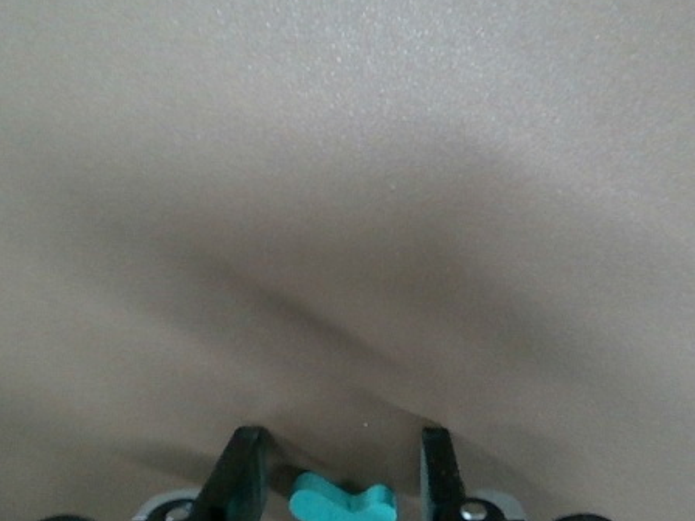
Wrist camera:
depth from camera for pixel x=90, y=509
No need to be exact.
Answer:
Estimated at 6 in.
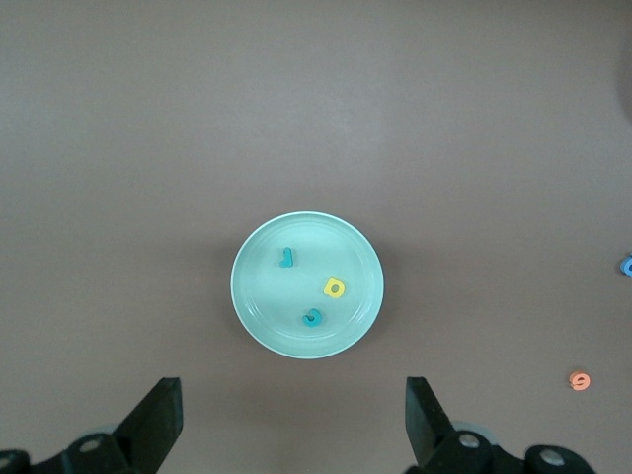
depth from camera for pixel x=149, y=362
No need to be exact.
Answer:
Estimated at 21 in.
